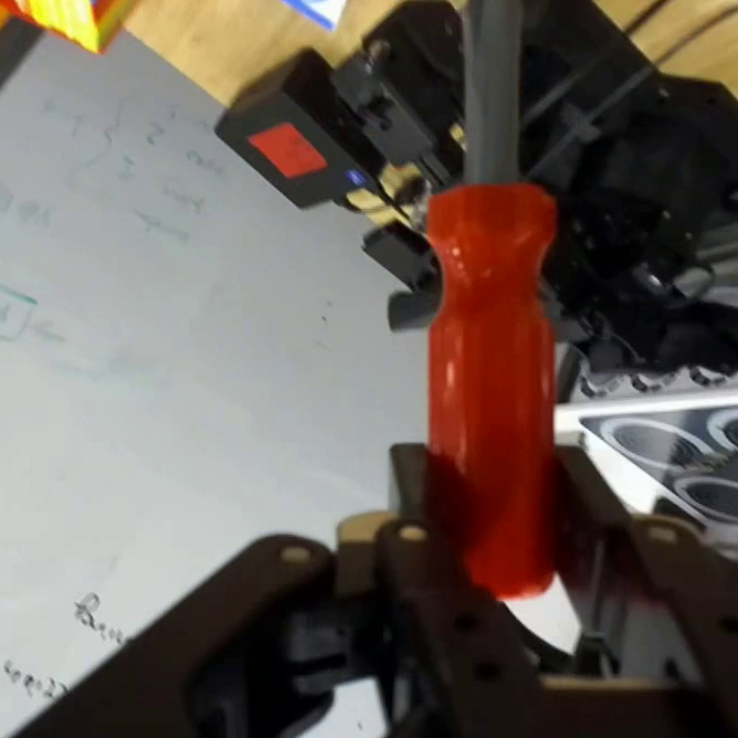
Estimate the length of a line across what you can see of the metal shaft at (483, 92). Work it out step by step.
Physical size: about 1.1 cm
Endpoints: (464, 92), (518, 92)
Apparent size = 518 - 464 = 54 px
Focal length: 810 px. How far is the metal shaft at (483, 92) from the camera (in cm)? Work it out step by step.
Depth = focal length * physical size / apparent size = 810 * 1.1 / 54 = 16.5 cm
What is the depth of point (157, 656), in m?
0.097
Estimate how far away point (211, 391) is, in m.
1.213
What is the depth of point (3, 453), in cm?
111.3
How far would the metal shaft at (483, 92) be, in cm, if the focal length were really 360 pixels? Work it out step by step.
Depth = focal length * physical size / apparent size = 360 * 1.1 / 54 = 7.3 cm
